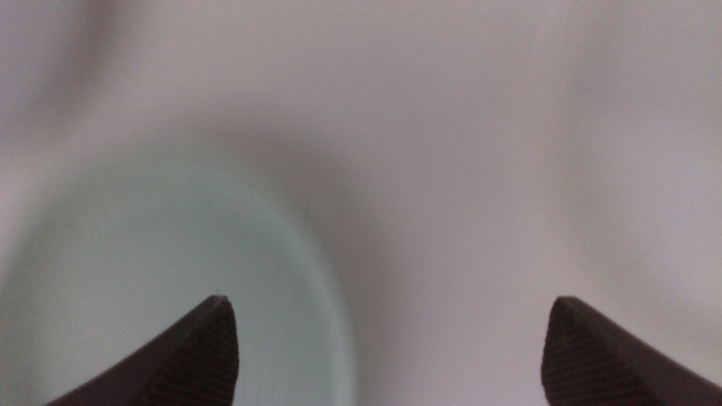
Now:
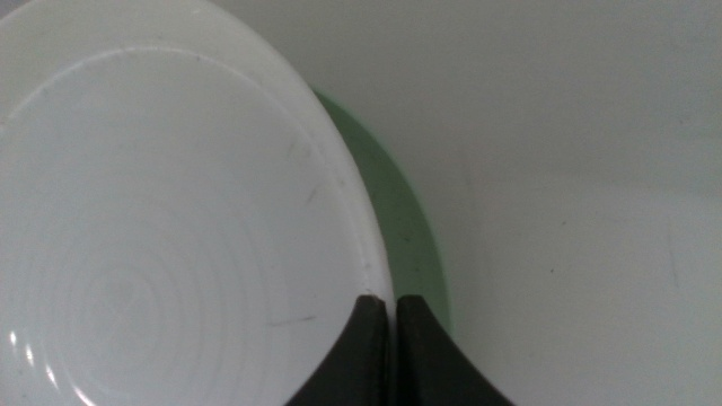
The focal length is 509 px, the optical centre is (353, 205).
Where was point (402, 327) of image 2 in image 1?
on the gripper
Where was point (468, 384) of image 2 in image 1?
on the gripper
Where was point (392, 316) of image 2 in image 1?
on the gripper
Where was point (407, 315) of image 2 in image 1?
on the gripper
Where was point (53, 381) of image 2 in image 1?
out of view
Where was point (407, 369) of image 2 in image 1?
on the gripper
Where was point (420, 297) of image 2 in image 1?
on the gripper
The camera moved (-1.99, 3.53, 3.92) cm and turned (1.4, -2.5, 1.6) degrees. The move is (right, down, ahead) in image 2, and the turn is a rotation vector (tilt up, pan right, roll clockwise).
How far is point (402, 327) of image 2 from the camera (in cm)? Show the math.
Match in image 1: it moves with the camera, so can't triangulate
Depth by eye ≈ 10.1 cm
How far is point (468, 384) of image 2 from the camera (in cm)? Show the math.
Match in image 1: it moves with the camera, so can't triangulate
Depth by eye ≈ 8.0 cm
